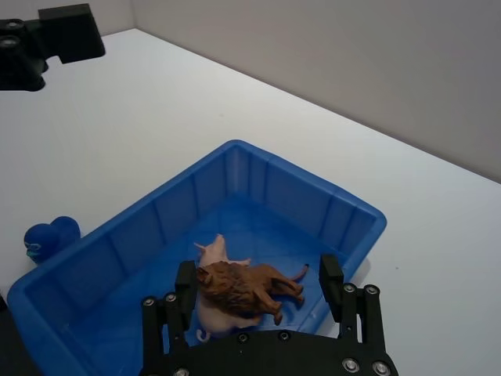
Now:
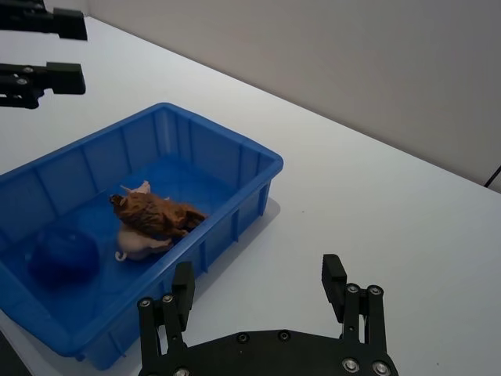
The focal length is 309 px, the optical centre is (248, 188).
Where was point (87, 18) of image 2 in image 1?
[132, 29]
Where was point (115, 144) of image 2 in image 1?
[186, 192]
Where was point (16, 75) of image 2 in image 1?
moved
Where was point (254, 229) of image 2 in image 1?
hidden
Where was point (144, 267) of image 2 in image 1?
hidden
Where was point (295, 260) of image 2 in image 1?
[399, 336]
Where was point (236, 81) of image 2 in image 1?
[295, 98]
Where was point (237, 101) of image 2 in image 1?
[301, 123]
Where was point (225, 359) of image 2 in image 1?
on the gripper
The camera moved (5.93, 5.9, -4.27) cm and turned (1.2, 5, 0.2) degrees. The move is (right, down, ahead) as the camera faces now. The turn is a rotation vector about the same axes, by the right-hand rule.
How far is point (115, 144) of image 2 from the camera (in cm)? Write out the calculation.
Match in image 1: (186, 192)
Lens distortion: small
Corrected for the turn = (186, 192) rotated by (-1.2, -5, -0.2) degrees = (157, 199)
Parallax in y = 199 − 144 = 55 px
Pixels from centre = 199 − 188 = 11 px
Depth = (focal length × move down − pixels from centre × move ahead) / parallax = (309 × 5.9 − 11 × (-4.27)) / 55 = (1823.1 − (-46.97)) / 55 = 1870.07 / 55 = 34.0 cm
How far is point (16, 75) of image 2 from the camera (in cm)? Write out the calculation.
Match in image 1: it moved, so can't triangulate
Estimated depth ≈ 17.7 cm
